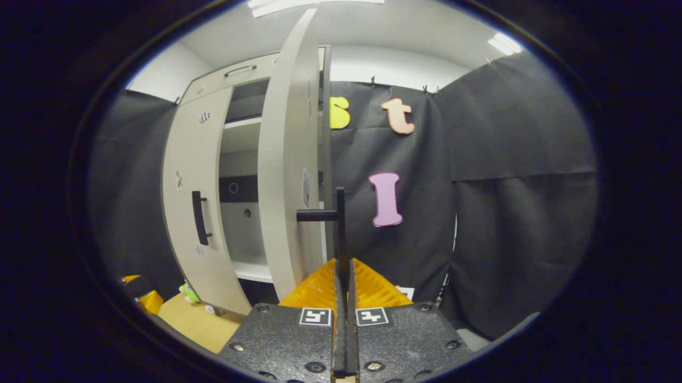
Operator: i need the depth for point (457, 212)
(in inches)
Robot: ~34.4 in
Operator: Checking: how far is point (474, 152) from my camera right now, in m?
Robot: ~0.692 m
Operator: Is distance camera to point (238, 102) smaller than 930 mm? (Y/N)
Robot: Y
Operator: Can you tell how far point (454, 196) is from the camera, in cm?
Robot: ~88.6 cm
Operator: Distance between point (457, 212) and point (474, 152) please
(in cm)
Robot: ~41.9 cm
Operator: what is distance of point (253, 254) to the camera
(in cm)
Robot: ~62.3 cm
